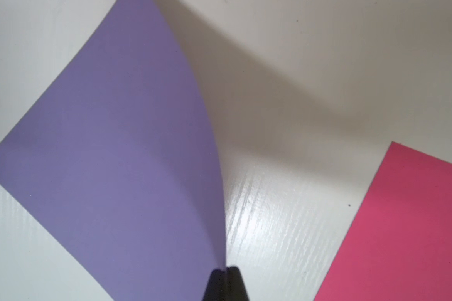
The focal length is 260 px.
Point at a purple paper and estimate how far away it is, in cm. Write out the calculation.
Location: (107, 162)
Edge pixels: (60, 73), (225, 247)
Size in pixels = sqrt((225 - 60)^2 + (247 - 73)^2) = 240 px
True size ≈ 13.2 cm
Depth = focal length * true size / size in pixels = 260 * 13.2 / 240 = 14.3 cm
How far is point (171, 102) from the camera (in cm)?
13.9
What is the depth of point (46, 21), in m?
0.14
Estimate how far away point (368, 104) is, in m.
0.13
